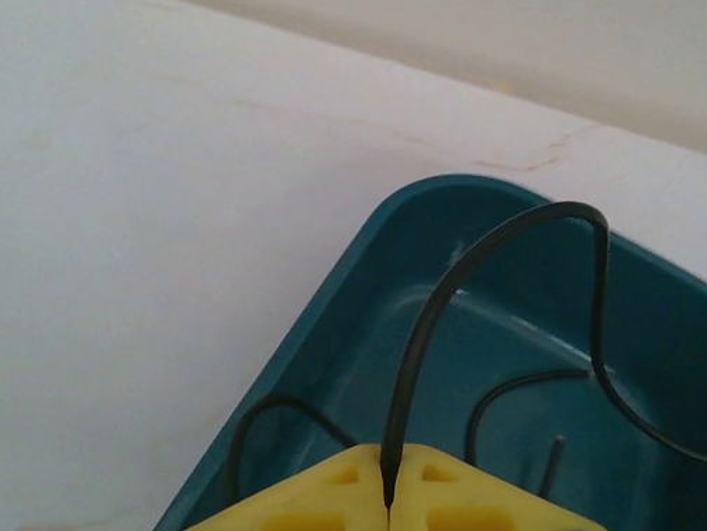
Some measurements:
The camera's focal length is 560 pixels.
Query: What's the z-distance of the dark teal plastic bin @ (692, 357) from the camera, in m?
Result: It's 0.212 m away.
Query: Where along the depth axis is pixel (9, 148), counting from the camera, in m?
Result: 0.255 m or so.
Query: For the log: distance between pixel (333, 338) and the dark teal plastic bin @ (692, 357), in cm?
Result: Just about 14.3 cm.
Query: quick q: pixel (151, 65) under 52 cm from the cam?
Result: yes
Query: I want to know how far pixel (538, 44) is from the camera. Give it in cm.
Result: Roughly 32.9 cm from the viewpoint.
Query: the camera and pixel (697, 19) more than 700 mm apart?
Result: no
